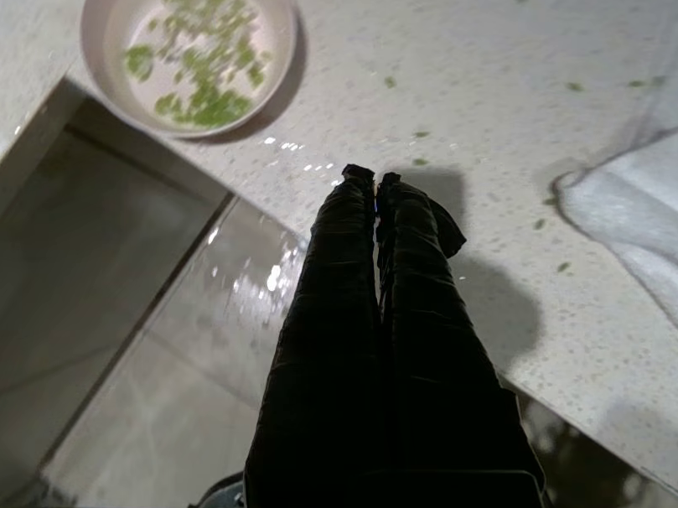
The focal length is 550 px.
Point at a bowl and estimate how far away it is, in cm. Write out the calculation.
Position in the image: (128, 12)
Edges: (84, 6), (290, 58)
Size in the image = sqrt((290 - 84)^2 + (58 - 6)^2) = 212 px
Real size ≈ 11.9 cm
Distance = focal length * real size / size in the image = 550 * 11.9 / 212 = 30.9 cm
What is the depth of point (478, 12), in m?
0.349
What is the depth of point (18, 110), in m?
0.343
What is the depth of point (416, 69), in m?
0.347
